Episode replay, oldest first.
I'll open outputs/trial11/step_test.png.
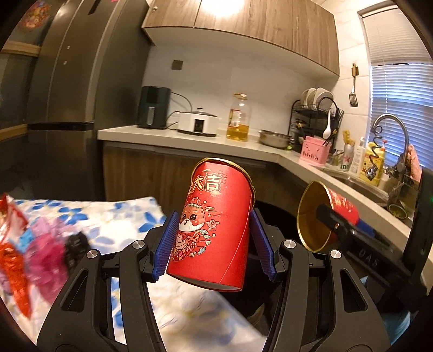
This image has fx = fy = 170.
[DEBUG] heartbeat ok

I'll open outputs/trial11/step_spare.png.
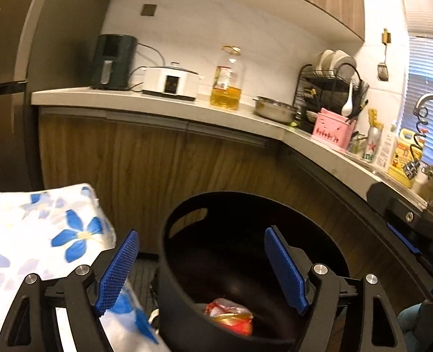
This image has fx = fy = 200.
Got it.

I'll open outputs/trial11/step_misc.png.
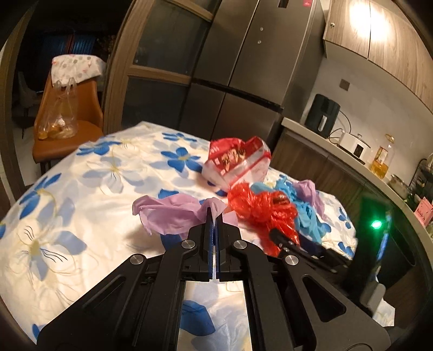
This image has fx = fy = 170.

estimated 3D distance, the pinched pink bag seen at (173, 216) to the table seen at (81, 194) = 14.4 centimeters
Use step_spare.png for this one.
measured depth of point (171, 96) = 81.1 centimeters
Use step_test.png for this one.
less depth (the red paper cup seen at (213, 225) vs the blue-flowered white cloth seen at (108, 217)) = The red paper cup
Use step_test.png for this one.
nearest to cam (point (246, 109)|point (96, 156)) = Point (96, 156)
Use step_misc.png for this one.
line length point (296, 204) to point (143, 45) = 113.8 centimeters
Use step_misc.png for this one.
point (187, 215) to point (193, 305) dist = 8.9 centimeters
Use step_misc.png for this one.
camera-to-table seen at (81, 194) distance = 16.4 centimeters
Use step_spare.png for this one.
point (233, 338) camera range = 9.8 centimeters
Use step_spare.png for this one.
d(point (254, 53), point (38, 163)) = 132.4 centimeters
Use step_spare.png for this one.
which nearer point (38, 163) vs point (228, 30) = Point (38, 163)
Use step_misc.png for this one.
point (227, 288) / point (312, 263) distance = 9.0 centimeters
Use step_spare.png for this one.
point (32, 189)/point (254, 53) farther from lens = Point (254, 53)
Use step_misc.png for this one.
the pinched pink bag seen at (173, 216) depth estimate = 13.4 centimeters
